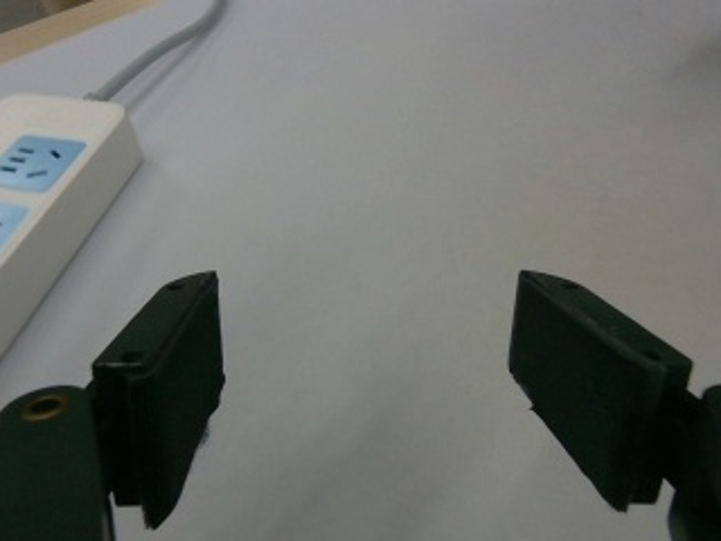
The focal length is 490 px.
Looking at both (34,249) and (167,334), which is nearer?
(167,334)

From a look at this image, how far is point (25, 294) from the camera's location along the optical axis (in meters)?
0.180

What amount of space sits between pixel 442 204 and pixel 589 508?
5.48 inches

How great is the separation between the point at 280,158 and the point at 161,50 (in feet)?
0.410

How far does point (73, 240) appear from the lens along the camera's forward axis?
203 millimetres

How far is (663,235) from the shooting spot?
0.759ft

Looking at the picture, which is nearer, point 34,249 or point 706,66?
point 34,249

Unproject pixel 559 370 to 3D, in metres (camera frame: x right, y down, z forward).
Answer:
(0.035, 0.018, 0.088)

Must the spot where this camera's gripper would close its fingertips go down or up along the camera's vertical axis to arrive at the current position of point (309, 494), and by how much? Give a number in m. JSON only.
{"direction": "down", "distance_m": 0.063}

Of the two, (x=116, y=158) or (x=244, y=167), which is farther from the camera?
(x=244, y=167)

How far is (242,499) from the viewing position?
0.151 meters

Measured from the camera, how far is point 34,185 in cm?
19.1

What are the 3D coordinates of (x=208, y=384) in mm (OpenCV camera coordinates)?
(-28, 21, 89)

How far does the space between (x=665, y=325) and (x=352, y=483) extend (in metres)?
0.138

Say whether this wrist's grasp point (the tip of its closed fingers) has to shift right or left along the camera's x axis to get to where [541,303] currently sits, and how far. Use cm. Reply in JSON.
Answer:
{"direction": "right", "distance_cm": 3.1}

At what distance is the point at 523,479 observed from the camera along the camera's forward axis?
0.160 m

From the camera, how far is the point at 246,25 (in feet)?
1.163

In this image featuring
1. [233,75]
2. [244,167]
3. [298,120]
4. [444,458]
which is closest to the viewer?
[444,458]

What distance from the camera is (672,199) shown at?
248 millimetres

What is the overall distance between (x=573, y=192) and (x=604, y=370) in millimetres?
191

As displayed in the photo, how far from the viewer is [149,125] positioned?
273 millimetres

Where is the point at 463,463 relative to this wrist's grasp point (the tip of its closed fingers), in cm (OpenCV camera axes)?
(3.1, 5.5, 4.8)

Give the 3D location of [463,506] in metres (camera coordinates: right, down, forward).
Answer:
(0.032, 0.073, 0.154)

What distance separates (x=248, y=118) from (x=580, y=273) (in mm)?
193

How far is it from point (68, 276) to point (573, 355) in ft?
0.658

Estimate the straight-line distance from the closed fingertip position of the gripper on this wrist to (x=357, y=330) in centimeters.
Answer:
8.0

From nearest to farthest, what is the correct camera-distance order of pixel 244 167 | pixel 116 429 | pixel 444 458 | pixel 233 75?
pixel 116 429 < pixel 444 458 < pixel 244 167 < pixel 233 75
